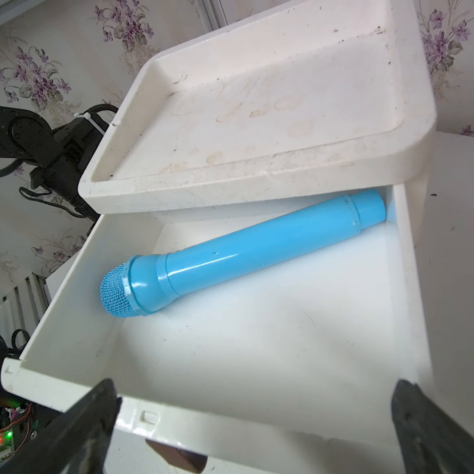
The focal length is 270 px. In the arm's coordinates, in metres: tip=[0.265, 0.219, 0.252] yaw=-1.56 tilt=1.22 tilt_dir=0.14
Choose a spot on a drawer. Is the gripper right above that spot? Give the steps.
Drawer: at (70, 318)
Spot straight below the gripper: (332, 466)
Gap right in the image ~ -0.163 m
Gap up in the image ~ 0.072 m
Image right, in the arm's axes = (cos(yaw), sin(yaw)) = (cos(-1.56), sin(-1.56)) = (0.011, -1.000)
Image up, in the arm's axes = (-sin(yaw), cos(yaw)) = (1.000, 0.011)
Move = gap right * image right + gap up * image up = -0.163 * (0.011, -1.000) + 0.072 * (1.000, 0.011) = (0.070, 0.164) m
Goal = tip + move = (0.265, 0.219) + (0.070, 0.164) = (0.335, 0.383) m
Length of the move = sqrt(0.070**2 + 0.164**2) = 0.178 m
Lined up (within 0.02 m)? 0.178 >= 0.02, so no
